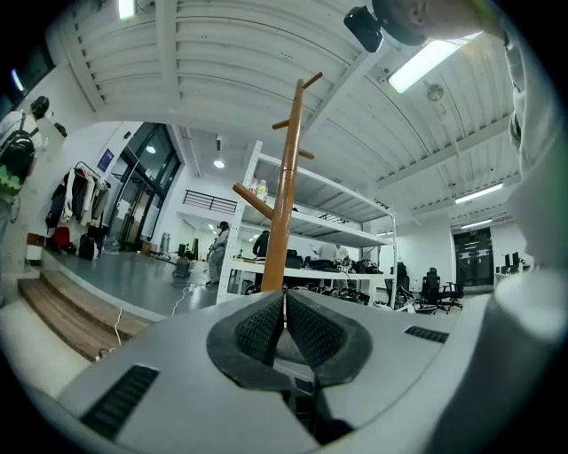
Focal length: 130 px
Need to know the nearer one: point (387,255) or point (357,162). Tell me briefly.
Point (357,162) is nearer the lens.
What's the as-the-crow-flies distance from point (357,162) to point (282,202)? Tell me briefly.
Straight line: 260 centimetres.
Point (282,202) — depth? Tell me briefly.
21 centimetres, roughly.
What's the spatial distance between point (217,153) and point (269,171)? Tell me briefly.
Straight line: 510 centimetres.
Tell me the distance between the camera and point (217,153). Tell me briefly.
480 centimetres or so.
Let me know the depth of point (209,232). Tell me briefly.
Around 599 centimetres.
Compute the depth of point (269,171) in camera coordinates. Tell me briefly.
I'd estimate 118 centimetres.
